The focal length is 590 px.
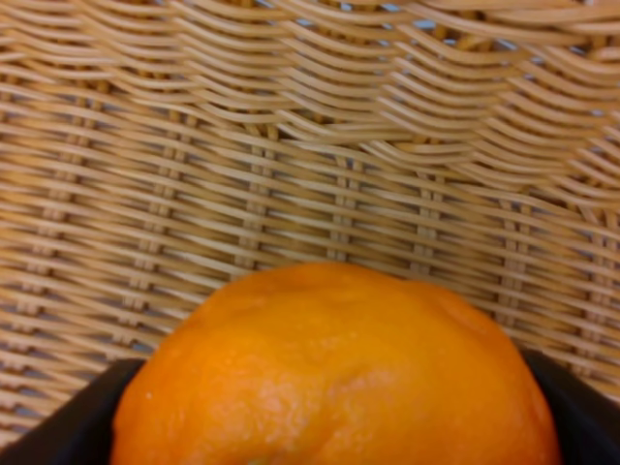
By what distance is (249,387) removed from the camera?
0.278 ft

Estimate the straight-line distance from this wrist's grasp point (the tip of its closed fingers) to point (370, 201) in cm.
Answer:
5.4

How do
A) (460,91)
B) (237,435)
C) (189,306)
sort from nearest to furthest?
(237,435) < (460,91) < (189,306)

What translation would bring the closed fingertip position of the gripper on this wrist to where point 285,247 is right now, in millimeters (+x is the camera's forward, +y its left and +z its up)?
(35, 10, 26)

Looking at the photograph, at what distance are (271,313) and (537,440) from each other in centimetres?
4.4

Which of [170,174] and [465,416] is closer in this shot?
[465,416]

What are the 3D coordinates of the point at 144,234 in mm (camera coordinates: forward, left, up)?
(153, 43, 0)

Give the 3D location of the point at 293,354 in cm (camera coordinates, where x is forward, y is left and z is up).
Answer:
(8.7, 0.3, -1.8)

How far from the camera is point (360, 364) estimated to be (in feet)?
0.28

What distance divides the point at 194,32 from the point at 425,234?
76 mm

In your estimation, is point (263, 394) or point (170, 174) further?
point (170, 174)

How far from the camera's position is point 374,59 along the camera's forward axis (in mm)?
132

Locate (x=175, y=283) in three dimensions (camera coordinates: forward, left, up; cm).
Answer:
(15.4, 3.6, -1.3)

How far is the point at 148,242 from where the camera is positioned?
6.03 inches

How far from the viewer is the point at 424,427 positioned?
8.4 centimetres

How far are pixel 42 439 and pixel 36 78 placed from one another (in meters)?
0.10

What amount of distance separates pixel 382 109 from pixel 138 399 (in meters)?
0.09

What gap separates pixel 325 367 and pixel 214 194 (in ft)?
0.26

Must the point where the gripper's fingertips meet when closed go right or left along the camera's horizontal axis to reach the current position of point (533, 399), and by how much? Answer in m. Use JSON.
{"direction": "right", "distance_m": 0.032}

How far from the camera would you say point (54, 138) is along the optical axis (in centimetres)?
15.5

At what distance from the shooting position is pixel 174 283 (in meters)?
0.15

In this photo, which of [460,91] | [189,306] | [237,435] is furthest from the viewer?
[189,306]

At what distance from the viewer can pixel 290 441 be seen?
8.2cm

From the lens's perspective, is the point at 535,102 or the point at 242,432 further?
the point at 535,102

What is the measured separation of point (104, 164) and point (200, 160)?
0.03 m

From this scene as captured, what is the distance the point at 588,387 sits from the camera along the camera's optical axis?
0.10m

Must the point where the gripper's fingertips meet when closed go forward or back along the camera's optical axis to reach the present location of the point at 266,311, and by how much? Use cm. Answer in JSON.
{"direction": "back", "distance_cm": 2.6}
